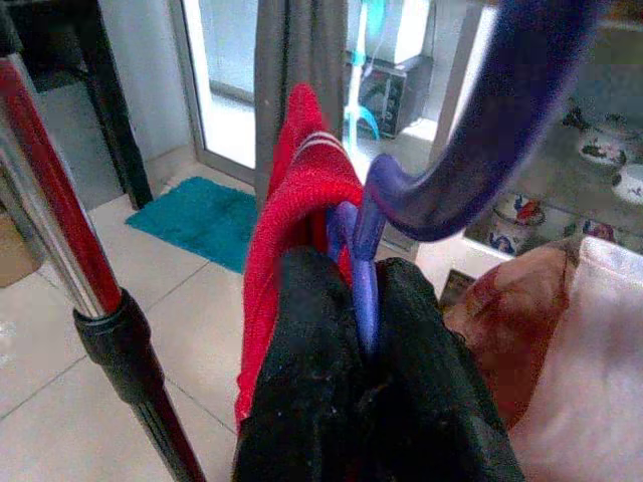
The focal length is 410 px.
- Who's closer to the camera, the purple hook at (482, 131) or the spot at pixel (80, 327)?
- Looks like the purple hook at (482, 131).
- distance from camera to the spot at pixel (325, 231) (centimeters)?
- It's about 10.2 cm away.
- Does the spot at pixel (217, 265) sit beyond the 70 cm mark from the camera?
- Yes.
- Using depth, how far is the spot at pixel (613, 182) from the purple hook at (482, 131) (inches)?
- Somewhere around 25.1 in.
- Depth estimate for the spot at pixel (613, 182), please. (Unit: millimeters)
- Roughly 563 mm from the viewpoint.
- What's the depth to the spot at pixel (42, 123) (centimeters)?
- It's 15.1 cm away.
